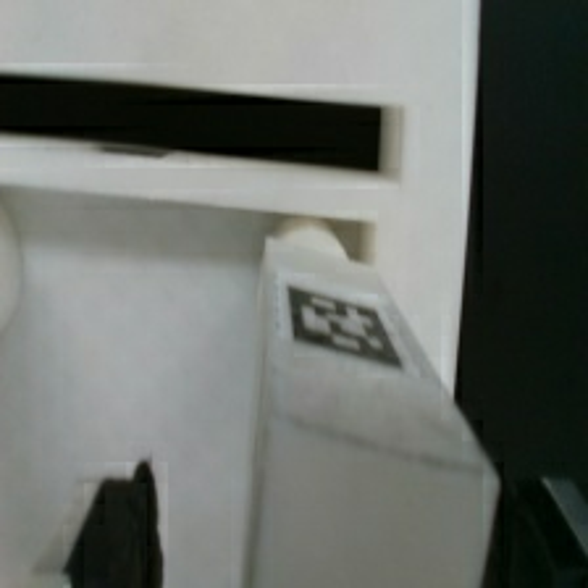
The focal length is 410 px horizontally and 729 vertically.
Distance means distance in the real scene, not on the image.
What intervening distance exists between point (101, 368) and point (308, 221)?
87 mm

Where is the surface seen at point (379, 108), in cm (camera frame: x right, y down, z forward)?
(2.8, -3.6, 14.5)

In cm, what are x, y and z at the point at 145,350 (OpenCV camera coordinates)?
(-5.7, 1.3, 15.5)

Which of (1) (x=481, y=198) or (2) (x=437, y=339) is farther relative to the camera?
(1) (x=481, y=198)

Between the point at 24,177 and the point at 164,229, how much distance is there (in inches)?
1.70

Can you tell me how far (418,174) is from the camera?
0.398ft

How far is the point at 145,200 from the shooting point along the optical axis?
0.486 feet

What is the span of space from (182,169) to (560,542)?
10.2 cm

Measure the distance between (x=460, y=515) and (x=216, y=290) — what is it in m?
0.112

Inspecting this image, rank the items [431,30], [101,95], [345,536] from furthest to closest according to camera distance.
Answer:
[101,95] → [431,30] → [345,536]

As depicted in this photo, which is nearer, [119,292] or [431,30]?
[431,30]

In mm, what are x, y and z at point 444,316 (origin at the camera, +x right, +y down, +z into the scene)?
(45, 5, 128)

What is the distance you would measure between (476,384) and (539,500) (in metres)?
0.090

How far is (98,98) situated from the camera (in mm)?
141

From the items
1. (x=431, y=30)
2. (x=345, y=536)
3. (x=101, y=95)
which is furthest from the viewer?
(x=101, y=95)

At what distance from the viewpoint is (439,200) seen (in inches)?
4.82

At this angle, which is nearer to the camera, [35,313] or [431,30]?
[431,30]

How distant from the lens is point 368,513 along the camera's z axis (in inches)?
2.16

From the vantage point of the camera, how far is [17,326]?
15.2 cm

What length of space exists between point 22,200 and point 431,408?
0.146 metres

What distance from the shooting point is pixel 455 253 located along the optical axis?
0.125 meters

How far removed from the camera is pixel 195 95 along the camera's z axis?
0.142 m

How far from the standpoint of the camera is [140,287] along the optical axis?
152 millimetres
